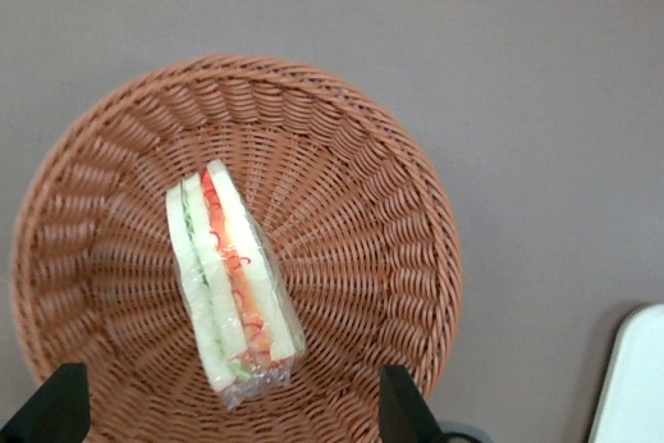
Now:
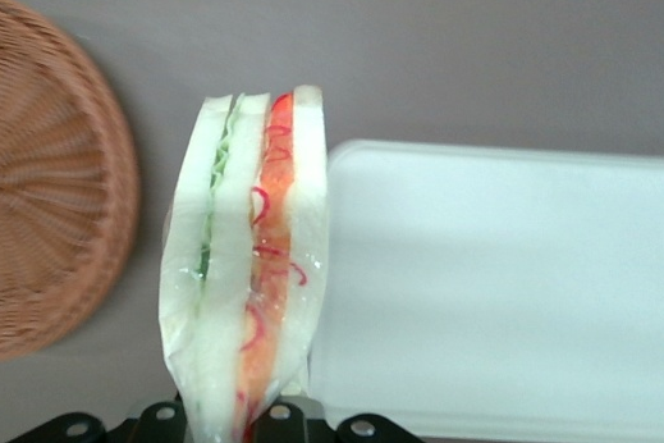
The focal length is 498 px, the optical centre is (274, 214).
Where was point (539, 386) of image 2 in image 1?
out of view
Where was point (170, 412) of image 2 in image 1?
on the gripper
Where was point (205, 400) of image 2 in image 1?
moved
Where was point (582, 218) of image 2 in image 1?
out of view
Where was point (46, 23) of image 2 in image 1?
[403, 130]
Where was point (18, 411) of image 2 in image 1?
out of view
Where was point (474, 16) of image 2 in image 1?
out of view
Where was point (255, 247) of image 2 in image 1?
out of view
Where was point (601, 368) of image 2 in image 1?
out of view
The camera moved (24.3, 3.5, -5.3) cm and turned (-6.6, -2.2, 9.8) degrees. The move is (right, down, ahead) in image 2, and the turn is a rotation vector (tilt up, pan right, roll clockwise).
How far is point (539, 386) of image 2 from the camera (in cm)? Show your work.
Match in image 1: out of view, so can't triangulate
Depth by eye ~ 45.7 cm
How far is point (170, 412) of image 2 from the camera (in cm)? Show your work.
Match in image 1: it moves with the camera, so can't triangulate
Depth by eye ~ 11.6 cm
